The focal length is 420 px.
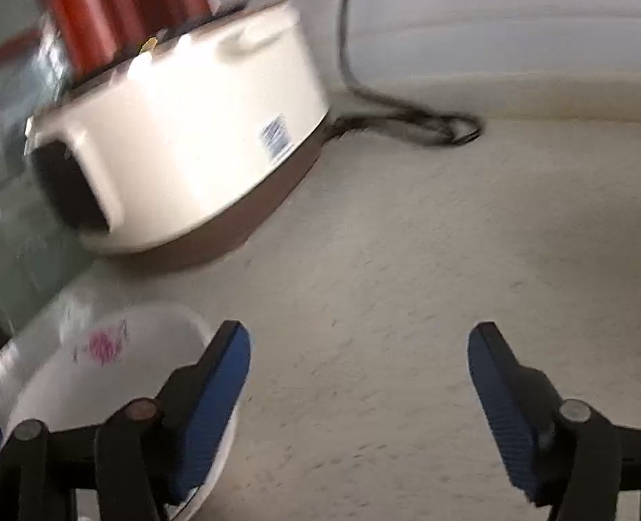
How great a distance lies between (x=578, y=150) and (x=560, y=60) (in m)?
0.094

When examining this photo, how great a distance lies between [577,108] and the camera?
1.024ft

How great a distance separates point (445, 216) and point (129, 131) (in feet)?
0.725

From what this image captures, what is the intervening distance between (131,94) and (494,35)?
0.313 metres

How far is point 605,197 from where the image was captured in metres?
0.235

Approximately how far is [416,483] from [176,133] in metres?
0.244

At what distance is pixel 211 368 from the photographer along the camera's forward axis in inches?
3.72

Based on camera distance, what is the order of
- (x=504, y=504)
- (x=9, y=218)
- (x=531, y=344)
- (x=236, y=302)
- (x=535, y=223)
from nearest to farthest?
(x=504, y=504) → (x=531, y=344) → (x=535, y=223) → (x=236, y=302) → (x=9, y=218)

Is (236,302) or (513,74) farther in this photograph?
(513,74)

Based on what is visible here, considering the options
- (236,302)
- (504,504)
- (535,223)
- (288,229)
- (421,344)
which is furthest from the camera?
(288,229)

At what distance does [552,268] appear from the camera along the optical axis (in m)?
0.210

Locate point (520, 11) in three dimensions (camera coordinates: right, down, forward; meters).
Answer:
(0.175, -0.220, 0.292)

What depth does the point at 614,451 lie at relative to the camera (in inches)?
2.24

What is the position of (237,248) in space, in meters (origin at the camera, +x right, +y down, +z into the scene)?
(-0.067, -0.009, 0.332)

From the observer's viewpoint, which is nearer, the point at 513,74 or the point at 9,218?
the point at 513,74

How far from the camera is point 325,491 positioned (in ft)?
0.529

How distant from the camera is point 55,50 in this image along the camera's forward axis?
0.422 metres

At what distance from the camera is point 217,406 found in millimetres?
92

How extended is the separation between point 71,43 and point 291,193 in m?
0.373

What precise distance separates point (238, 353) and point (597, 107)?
37.0 centimetres

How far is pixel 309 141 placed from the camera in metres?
0.355

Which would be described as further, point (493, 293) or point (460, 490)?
point (493, 293)

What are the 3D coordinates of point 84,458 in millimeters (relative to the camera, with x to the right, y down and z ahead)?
(-49, 41, 69)
